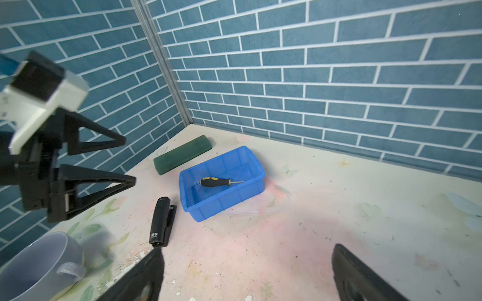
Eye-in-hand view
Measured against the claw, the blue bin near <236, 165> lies left.
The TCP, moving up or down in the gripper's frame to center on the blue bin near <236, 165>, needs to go 16.2 centimeters down.
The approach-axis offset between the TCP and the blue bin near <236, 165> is 37.6 centimeters.
